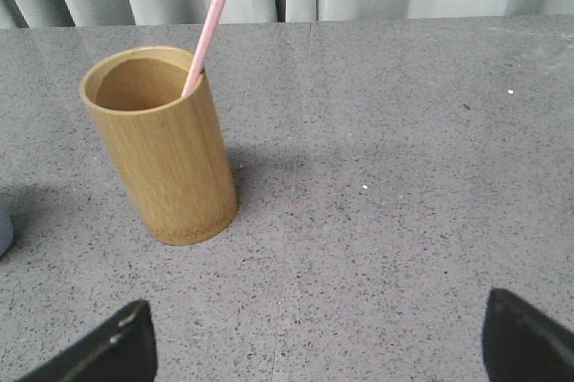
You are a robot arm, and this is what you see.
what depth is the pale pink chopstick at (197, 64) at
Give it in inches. That's 12.2 inches.
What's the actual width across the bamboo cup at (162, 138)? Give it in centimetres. My estimate is 7.5 centimetres.
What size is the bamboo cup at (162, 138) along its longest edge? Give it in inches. About 5.8 inches.
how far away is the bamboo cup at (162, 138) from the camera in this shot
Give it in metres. 0.307 metres.
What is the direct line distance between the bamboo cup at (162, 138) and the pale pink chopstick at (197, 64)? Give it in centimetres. They're about 5.2 centimetres apart.
